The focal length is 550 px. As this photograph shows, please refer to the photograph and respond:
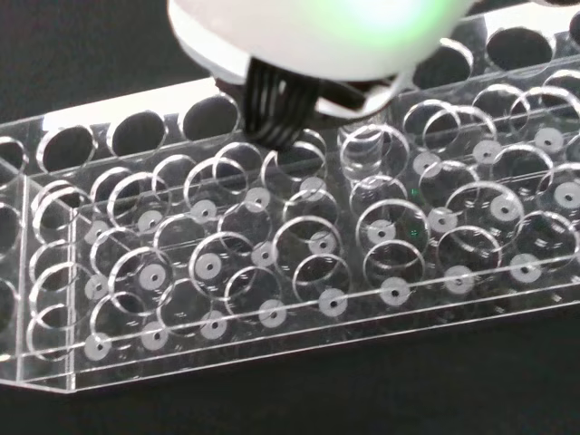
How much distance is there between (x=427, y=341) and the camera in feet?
0.675

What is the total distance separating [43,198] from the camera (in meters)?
0.211

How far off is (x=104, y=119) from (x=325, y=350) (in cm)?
11.5

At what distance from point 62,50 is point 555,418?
27.7 centimetres

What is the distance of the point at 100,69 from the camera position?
27.9cm

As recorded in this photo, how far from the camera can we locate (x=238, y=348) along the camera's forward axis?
0.216 meters

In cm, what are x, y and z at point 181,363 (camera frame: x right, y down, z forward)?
(-4.3, 5.7, 21.7)

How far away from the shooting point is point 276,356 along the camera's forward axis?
8.37 inches

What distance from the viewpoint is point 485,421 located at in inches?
7.60

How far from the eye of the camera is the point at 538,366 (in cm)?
19.7

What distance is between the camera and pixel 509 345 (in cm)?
20.1

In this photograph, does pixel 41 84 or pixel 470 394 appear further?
pixel 41 84

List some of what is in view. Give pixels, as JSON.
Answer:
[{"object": "rack", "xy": [271, 298]}]

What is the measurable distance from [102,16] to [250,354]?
7.66 inches

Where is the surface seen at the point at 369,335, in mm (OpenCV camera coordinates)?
(29, 45, 210)

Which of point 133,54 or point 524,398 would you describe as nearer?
point 524,398

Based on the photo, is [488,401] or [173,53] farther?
[173,53]
